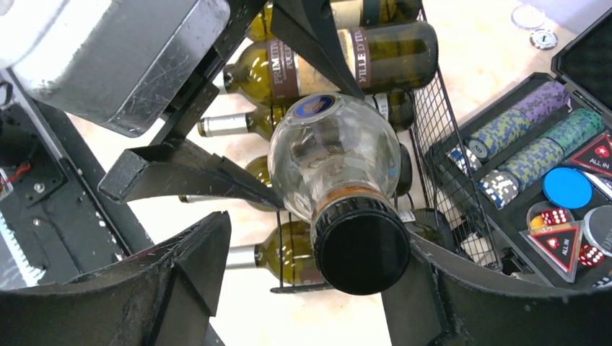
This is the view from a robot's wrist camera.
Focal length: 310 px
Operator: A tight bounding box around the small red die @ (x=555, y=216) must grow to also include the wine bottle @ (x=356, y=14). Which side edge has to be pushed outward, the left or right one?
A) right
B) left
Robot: B)
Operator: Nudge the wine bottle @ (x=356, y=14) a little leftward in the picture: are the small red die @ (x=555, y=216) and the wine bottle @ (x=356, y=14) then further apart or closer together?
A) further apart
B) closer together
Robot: A)
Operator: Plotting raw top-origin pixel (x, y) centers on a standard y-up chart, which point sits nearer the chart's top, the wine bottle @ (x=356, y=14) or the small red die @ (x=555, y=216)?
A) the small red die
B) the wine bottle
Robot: A)
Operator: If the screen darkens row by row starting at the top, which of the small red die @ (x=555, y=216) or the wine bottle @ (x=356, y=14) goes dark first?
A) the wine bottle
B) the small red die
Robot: A)
